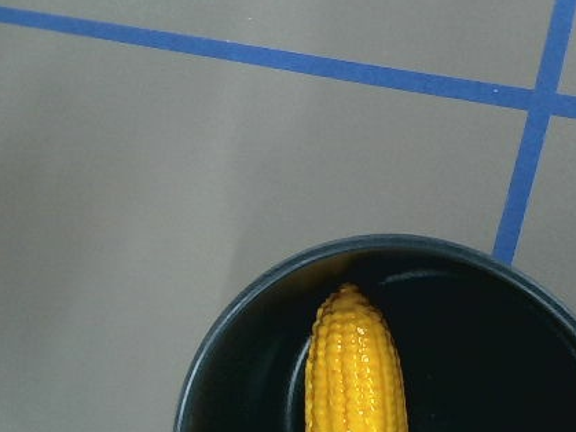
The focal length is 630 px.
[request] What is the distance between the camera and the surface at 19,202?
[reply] 41.2 centimetres
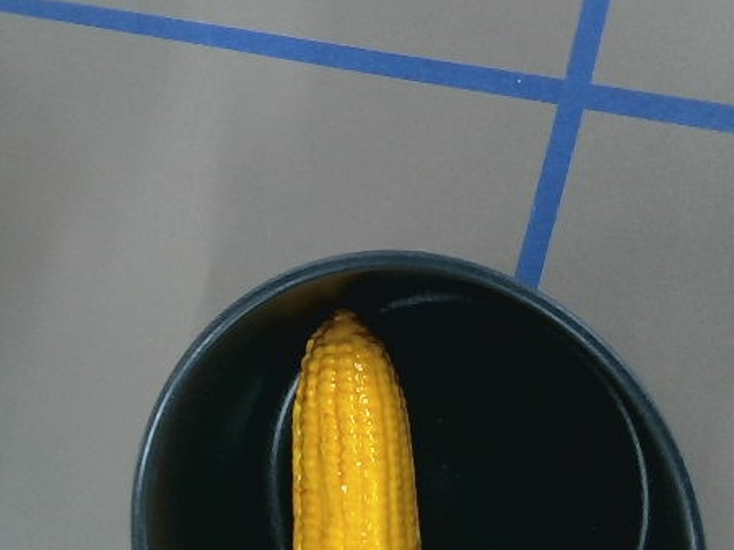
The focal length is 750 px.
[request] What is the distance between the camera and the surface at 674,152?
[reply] 28.4 centimetres
